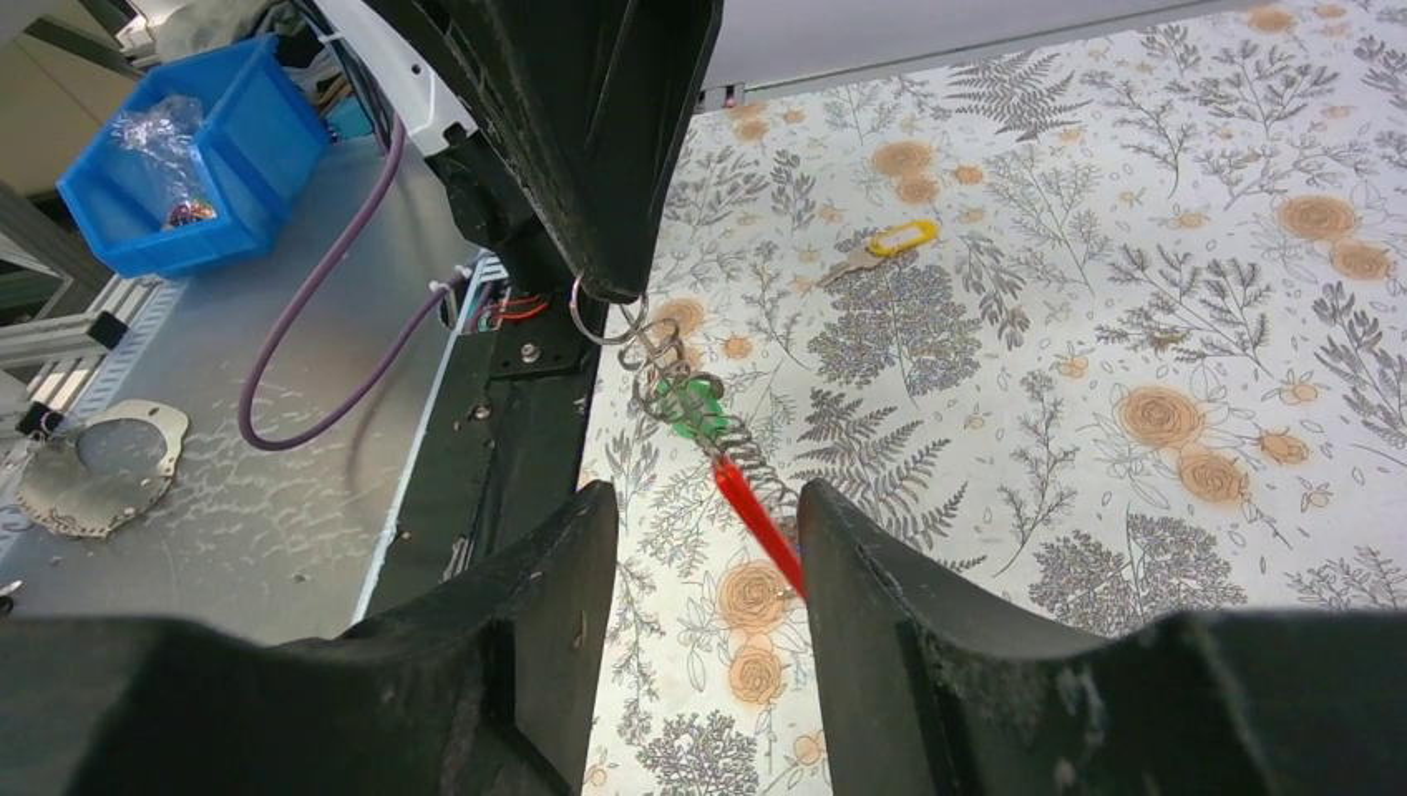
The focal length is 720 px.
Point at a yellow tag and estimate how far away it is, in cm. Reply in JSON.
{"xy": [911, 232], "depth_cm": 50.6}
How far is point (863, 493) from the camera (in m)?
0.400
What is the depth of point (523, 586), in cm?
8.9
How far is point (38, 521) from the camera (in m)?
0.548
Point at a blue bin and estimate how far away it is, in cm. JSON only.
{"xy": [261, 140], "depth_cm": 70.4}
